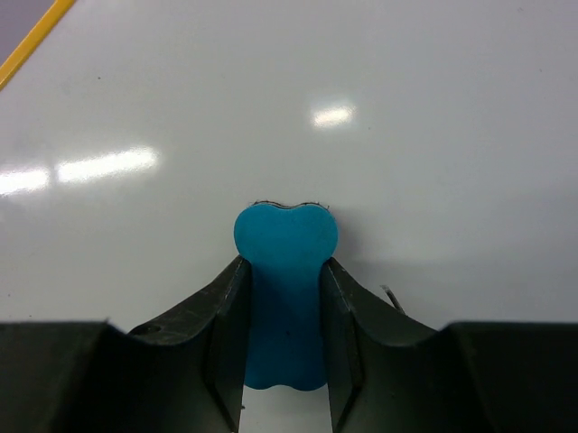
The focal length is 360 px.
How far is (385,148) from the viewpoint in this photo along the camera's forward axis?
0.16 metres

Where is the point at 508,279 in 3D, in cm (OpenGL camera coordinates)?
(9.6, -2.8, -15.3)

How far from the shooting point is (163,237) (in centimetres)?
17.1

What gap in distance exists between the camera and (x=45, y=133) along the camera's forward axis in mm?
168

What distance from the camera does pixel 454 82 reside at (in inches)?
6.08

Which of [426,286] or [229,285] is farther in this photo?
[426,286]

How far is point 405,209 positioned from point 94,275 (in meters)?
0.15

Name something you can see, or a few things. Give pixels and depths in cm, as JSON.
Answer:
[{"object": "small blue eraser", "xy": [285, 239], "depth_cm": 12.9}, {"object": "shiny white board", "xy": [361, 90], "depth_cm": 15.9}]

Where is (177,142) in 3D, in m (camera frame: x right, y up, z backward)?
(-0.052, 0.035, -0.168)

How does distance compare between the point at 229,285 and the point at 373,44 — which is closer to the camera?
the point at 229,285

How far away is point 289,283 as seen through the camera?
0.13 meters

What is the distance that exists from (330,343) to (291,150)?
0.09m

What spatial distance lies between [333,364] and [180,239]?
0.10 meters

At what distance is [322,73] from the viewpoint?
161 mm

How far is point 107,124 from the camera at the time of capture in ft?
0.55

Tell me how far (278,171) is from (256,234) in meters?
0.04

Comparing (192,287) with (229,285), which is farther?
(192,287)

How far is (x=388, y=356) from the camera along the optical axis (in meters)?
0.05
